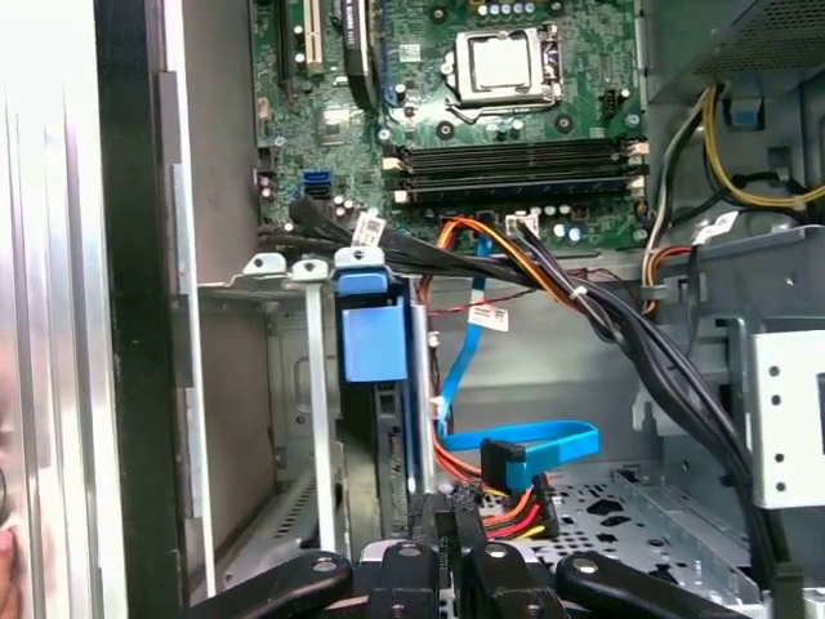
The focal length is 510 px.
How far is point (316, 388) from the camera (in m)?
0.185
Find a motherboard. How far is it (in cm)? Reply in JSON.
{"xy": [414, 112], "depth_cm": 32.1}
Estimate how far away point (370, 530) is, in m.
0.186
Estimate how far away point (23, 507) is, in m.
0.346
